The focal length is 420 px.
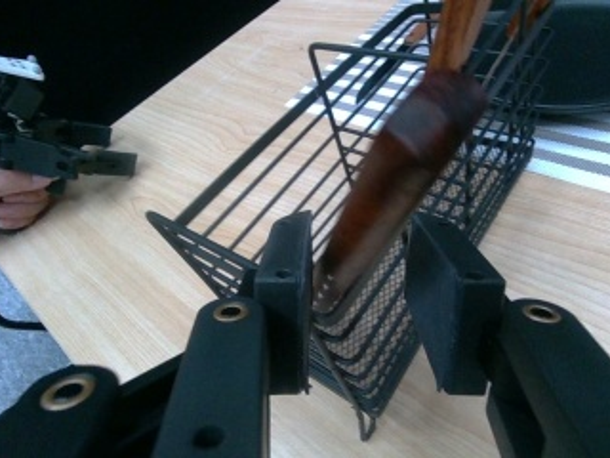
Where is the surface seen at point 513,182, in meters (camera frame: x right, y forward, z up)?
(0.136, 0.265, 0.030)

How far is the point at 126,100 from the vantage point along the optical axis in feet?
3.951

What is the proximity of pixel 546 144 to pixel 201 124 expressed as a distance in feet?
1.124

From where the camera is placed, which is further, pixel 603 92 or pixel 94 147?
pixel 94 147

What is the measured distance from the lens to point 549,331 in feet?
0.213

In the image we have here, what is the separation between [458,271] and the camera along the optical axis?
76mm

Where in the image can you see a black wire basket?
[298, 191]

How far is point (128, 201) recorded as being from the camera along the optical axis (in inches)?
16.15

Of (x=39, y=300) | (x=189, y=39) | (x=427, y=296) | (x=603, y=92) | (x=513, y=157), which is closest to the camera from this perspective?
(x=427, y=296)

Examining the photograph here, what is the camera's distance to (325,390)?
0.782 feet

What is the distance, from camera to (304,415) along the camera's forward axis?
233mm

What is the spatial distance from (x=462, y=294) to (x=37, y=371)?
1.348m

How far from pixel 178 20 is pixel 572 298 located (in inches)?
51.71

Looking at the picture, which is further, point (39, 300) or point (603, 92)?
point (39, 300)

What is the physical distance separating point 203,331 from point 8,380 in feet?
4.551

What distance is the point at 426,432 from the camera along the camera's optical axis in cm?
21.0

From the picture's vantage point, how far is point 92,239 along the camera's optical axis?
15.29 inches

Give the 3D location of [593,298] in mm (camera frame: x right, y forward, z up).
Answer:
(163, 227, -39)
